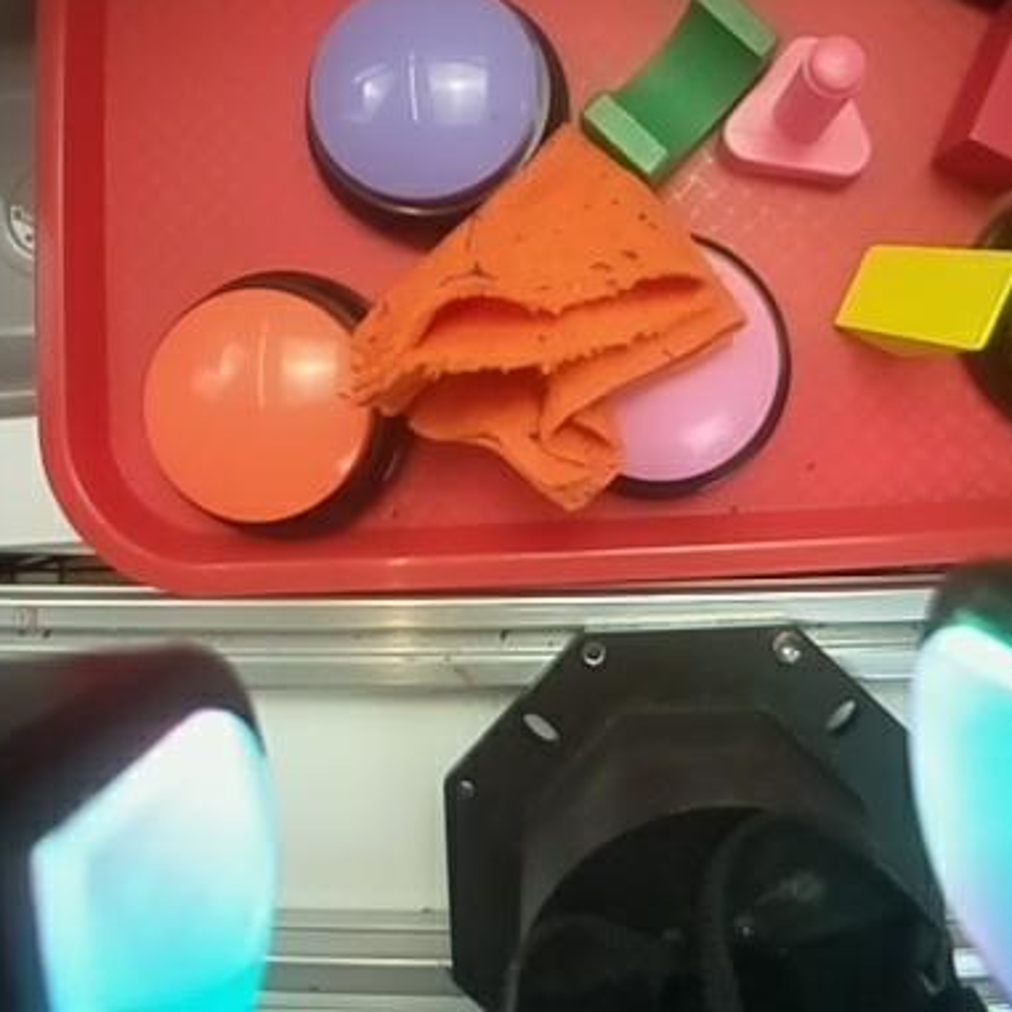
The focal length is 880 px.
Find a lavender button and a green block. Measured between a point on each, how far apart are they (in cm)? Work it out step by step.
Lavender button: at (431, 88), depth ≈ 26.6 cm
Green block: at (683, 83), depth ≈ 28.3 cm
Gap in the image plane ≈ 7.9 cm
Depth gap = 28.3 − 26.6 = 1.7 cm
Distance = √(gap in the image plane² + depth gap²) = √(7.9² + 1.7²) = 8.1 cm
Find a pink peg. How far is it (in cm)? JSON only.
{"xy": [808, 104], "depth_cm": 26.2}
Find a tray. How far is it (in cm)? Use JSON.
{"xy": [91, 269], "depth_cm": 29.2}
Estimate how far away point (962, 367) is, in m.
0.296
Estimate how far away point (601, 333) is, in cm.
23.1
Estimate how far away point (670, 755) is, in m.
0.227
